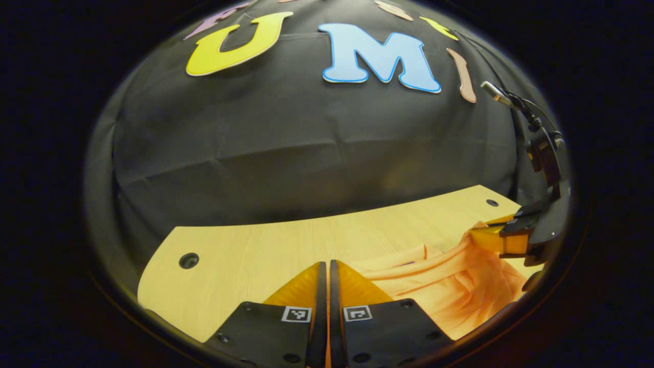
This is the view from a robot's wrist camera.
Of the surface at [343, 247] and the surface at [402, 268], is the latter farther from the camera?
(1) Yes
(2) No
Answer:
2
Compute the norm of the vector from the surface at [402, 268] to the surface at [195, 133].
(1) 0.545 m
(2) 0.835 m
Answer:
1
Is the camera closer to the surface at [370, 289] than to the surface at [247, 143]?
(1) No
(2) Yes
Answer:
2
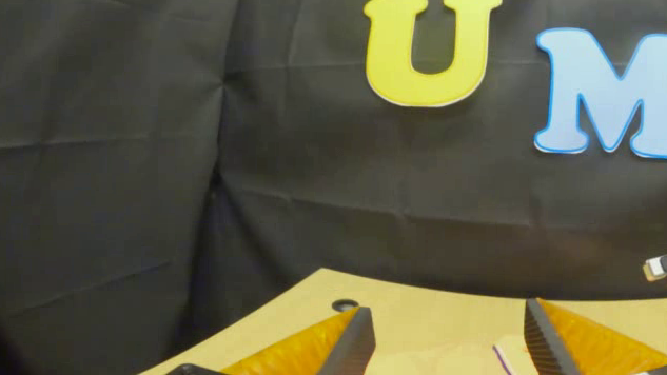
Of the surface at [645, 245] and the surface at [286, 10], is the latter farther from the camera?
(1) Yes
(2) No
Answer:
1
Compute the norm of the vector from the surface at [261, 179] to the surface at [645, 245].
(1) 1.053 m
(2) 0.592 m
(3) 0.332 m
Answer:
1
Is the camera closer to the surface at [222, 269] than to the surface at [310, 55]?
(1) No
(2) Yes
Answer:
1
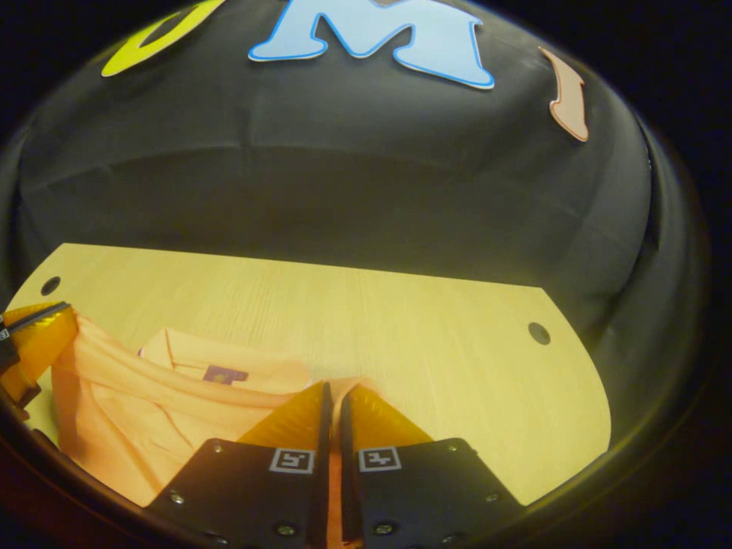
Compute the norm of the vector from the surface at [270, 187] to the surface at [174, 174].
(1) 0.325 m
(2) 1.296 m
(3) 0.163 m
(4) 0.650 m
Answer:
3
Is the camera closer to the surface at [151, 223] than to the surface at [135, 318]?
(1) Yes
(2) No
Answer:
2
